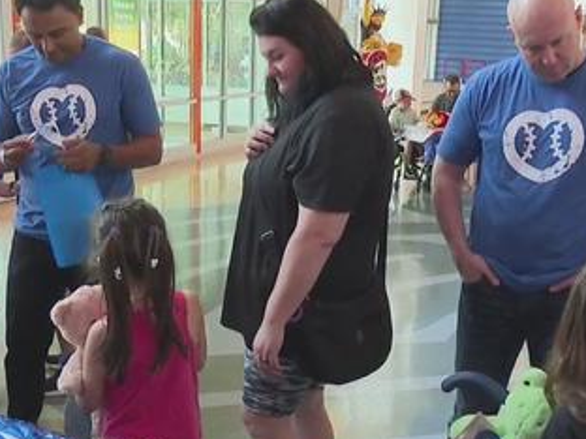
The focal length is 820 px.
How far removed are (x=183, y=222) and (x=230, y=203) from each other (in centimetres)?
96

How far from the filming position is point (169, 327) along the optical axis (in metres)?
1.79

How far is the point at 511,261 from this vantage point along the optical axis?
7.08ft

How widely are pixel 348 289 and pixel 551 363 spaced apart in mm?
594

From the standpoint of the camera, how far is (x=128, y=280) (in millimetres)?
1759

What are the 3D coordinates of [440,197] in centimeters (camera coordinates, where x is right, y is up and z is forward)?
(42, 6, 233)

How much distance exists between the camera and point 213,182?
28.8 feet

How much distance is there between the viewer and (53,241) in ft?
8.52

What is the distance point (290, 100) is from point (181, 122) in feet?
30.0

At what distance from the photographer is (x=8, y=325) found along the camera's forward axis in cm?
273

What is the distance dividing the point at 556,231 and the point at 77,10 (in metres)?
1.55

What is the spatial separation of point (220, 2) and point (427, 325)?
7977mm

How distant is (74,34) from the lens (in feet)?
8.40

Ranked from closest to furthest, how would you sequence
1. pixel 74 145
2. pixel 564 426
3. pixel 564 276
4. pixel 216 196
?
pixel 564 426 < pixel 564 276 < pixel 74 145 < pixel 216 196

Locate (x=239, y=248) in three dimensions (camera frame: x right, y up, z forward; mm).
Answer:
(-129, -71, 1992)

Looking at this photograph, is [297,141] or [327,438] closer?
[297,141]

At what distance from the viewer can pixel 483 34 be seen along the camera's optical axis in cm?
1769

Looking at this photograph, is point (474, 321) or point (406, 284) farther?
point (406, 284)

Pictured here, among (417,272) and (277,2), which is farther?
(417,272)

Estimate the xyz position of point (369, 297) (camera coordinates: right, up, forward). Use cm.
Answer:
(18, -19, 197)

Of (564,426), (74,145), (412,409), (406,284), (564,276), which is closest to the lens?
(564,426)

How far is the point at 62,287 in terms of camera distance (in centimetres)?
275

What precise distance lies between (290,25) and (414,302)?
335 centimetres
